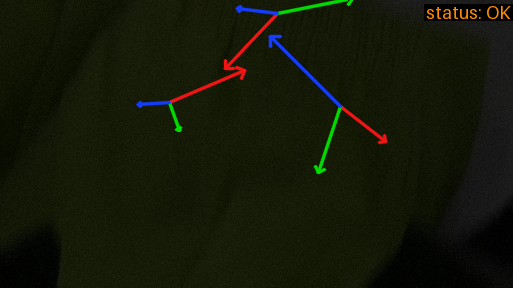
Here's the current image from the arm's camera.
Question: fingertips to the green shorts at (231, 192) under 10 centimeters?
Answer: No.

